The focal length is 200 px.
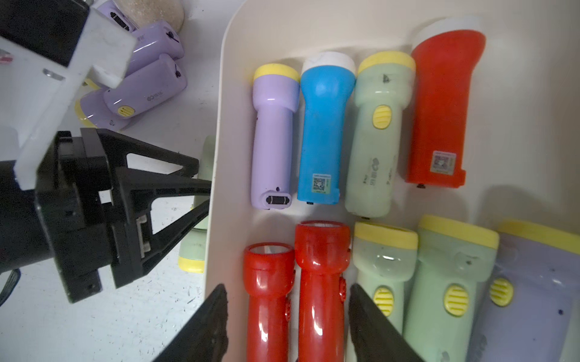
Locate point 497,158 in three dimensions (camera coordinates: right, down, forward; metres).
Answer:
(0.174, -0.016, 0.169)

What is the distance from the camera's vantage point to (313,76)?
16.9 cm

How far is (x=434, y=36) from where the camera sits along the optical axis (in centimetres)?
15.4

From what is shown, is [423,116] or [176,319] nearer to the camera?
[423,116]

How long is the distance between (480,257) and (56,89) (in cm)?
25.1

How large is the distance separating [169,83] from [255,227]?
0.594ft

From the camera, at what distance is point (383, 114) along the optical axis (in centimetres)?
15.6

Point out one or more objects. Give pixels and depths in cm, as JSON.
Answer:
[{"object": "red flashlights", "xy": [268, 297], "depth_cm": 15.9}]

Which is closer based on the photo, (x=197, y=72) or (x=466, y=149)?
(x=466, y=149)

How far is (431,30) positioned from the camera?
0.157 meters

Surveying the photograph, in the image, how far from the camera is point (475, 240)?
0.130 metres

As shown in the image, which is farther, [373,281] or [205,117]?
[205,117]

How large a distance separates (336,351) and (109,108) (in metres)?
0.323

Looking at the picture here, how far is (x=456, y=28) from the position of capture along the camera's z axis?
14.7cm

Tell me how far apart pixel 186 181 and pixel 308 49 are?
16.9 cm

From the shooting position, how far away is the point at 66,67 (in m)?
0.098

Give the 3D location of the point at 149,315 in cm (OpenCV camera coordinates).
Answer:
(-15.7, 14.4, 22.9)

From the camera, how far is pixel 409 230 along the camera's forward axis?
0.147 meters
